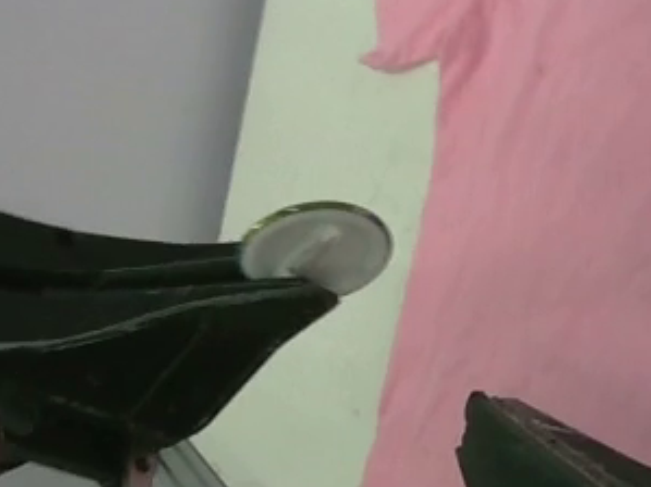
What depth does the camera see the small round disc at <332, 246> at in cm? Format: JSON
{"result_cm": 24.3}
How long does the small round disc at <332, 246> measure from end to end in cm? Format: JSON
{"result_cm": 4.1}
